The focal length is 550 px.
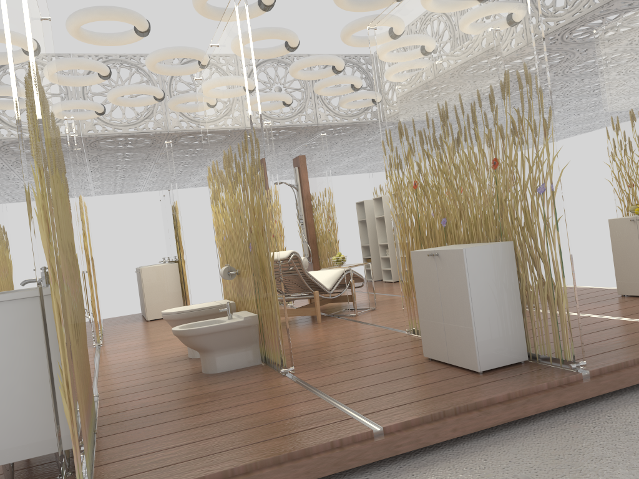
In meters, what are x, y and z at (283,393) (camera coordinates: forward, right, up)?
(3.29, -0.21, -0.92)

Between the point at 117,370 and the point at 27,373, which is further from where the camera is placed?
the point at 117,370

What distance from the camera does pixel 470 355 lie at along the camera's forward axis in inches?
126

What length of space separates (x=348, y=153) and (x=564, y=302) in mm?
10260

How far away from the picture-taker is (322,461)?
2.35m

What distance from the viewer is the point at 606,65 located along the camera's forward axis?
5412mm

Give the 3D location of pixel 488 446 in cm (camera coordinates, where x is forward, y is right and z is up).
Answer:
(256, 78, -96)

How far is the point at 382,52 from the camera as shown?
4.46 m

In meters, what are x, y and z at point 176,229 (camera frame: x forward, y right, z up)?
(8.14, -2.10, 0.14)

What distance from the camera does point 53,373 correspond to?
205 cm

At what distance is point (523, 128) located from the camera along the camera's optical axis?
3104mm

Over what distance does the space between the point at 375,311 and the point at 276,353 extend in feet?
8.46

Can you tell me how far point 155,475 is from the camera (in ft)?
7.52

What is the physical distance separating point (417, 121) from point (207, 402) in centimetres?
245

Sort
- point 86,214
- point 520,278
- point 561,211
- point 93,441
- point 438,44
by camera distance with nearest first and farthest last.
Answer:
point 93,441 → point 561,211 → point 520,278 → point 438,44 → point 86,214

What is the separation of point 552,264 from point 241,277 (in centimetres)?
245

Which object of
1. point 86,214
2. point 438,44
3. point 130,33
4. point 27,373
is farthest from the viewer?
point 86,214

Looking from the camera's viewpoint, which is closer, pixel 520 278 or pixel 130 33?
pixel 520 278

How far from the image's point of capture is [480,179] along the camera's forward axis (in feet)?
11.5

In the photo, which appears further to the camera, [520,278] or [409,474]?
[520,278]

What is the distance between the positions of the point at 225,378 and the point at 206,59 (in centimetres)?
272

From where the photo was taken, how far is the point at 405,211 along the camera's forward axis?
441 centimetres

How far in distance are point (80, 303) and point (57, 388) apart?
3.29ft
